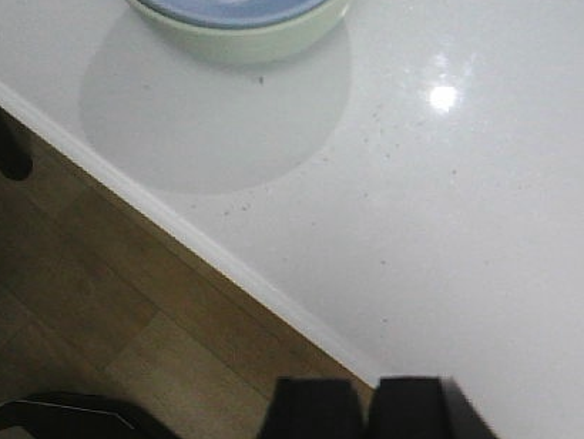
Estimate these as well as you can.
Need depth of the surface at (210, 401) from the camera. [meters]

1.085 meters

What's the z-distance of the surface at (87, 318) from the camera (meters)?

1.149 meters

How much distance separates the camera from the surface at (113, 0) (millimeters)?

401 millimeters

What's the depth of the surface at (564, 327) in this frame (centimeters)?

31.4 centimeters

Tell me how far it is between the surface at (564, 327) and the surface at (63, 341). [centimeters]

96.6 centimeters

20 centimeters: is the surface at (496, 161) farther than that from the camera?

Yes

